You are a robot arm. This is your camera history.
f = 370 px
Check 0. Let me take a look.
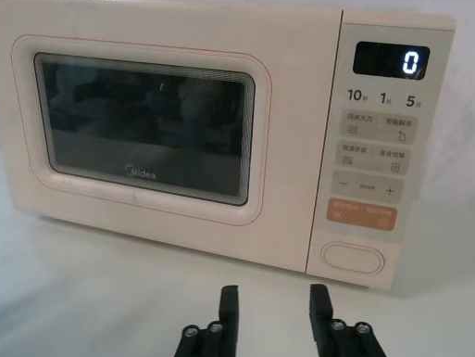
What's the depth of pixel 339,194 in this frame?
31.4 cm
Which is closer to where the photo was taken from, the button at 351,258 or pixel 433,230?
the button at 351,258
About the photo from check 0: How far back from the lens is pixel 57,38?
33.5 cm
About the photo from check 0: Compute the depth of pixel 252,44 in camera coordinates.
29.0 cm
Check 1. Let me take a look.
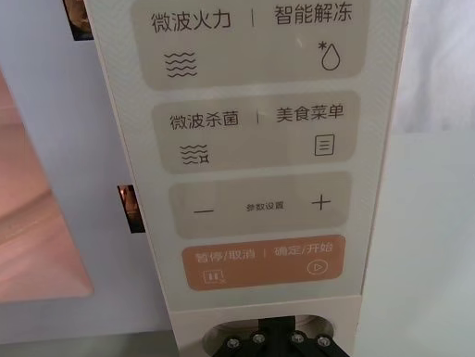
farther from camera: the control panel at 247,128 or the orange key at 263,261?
the orange key
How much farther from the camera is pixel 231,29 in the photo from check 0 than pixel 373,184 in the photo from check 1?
17.2 cm
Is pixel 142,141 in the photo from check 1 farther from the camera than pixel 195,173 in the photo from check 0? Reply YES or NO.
NO
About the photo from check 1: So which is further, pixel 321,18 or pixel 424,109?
pixel 424,109
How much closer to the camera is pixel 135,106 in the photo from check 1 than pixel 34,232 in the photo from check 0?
32.0 cm
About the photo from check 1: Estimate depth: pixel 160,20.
8.9 cm
